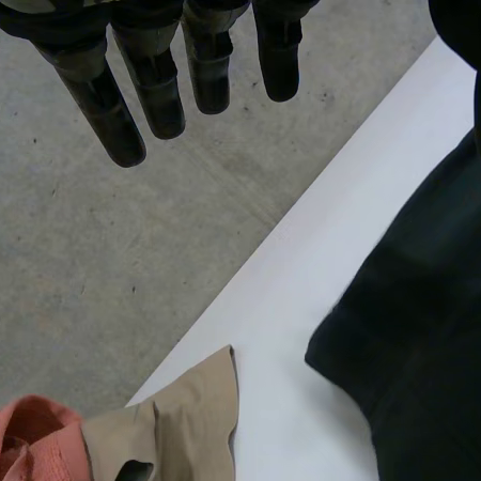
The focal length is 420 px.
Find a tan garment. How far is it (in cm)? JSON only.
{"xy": [148, 475], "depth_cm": 27.4}
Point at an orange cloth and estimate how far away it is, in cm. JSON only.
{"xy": [21, 464], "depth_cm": 26.9}
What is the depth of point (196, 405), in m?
0.366
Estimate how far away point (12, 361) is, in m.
0.548
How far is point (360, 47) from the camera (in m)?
0.688
